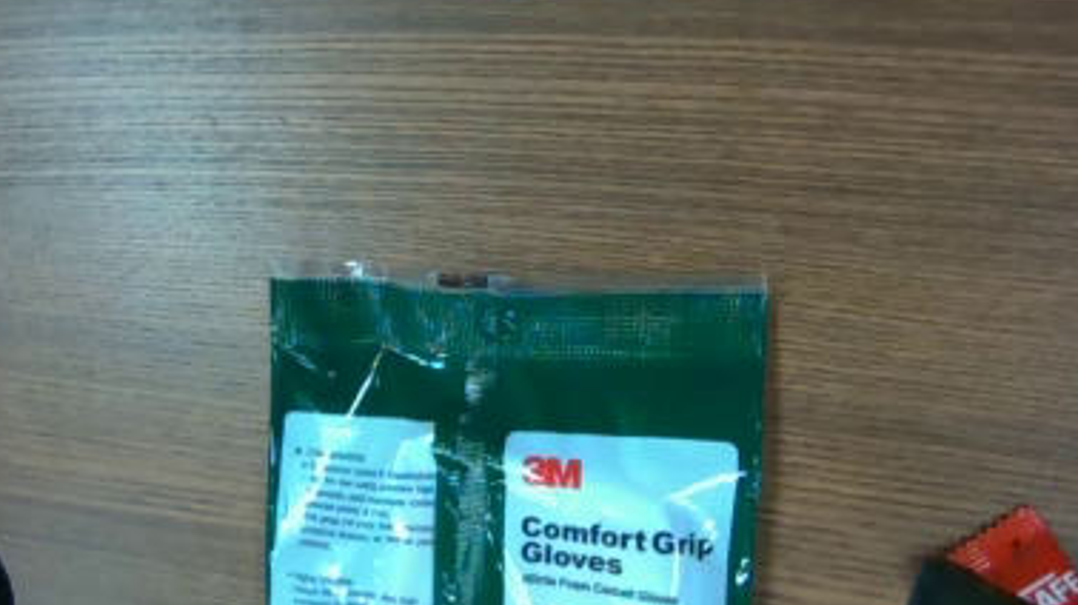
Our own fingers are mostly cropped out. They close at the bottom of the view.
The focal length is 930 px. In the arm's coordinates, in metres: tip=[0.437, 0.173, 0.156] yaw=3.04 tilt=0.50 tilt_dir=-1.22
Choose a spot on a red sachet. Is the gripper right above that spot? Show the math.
Red sachet: pixel (1013, 552)
Spot straight below the gripper: (592, 409)
Gap right in the picture ~ 0.103 m
Gap up in the picture ~ -0.032 m
Picture right, in the arm's axes = (cos(yaw), sin(yaw)) = (cos(3.04), sin(3.04)) = (-0.995, 0.101)
Picture up, in the arm's axes = (-sin(yaw), cos(yaw)) = (-0.101, -0.995)
Move = gap right * picture right + gap up * picture up = 0.103 * (-0.995, 0.101) + (-0.032) * (-0.101, -0.995) = (-0.099, 0.042) m
Goal = tip + move = (0.437, 0.173) + (-0.099, 0.042) = (0.338, 0.215) m
Distance to move = sqrt((-0.099)**2 + 0.042**2) = 0.108 m
Lined up (within 0.02 m)? 0.108 >= 0.02, so no
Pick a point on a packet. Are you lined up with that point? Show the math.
Packet: pixel (517, 426)
Spot straight below the gripper: (592, 409)
Gap right in the picture ~ -0.020 m
Gap up in the picture ~ -0.006 m
Picture right, in the arm's axes = (cos(yaw), sin(yaw)) = (cos(3.04), sin(3.04)) = (-0.995, 0.101)
Picture up, in the arm's axes = (-sin(yaw), cos(yaw)) = (-0.101, -0.995)
Move = gap right * picture right + gap up * picture up = -0.020 * (-0.995, 0.101) + (-0.006) * (-0.101, -0.995) = (0.021, 0.004) m
Goal = tip + move = (0.437, 0.173) + (0.021, 0.004) = (0.458, 0.177) m
Distance to move = sqrt(0.021**2 + 0.004**2) = 0.021 m
Lined up (within 0.02 m)? 0.021 >= 0.02, so no
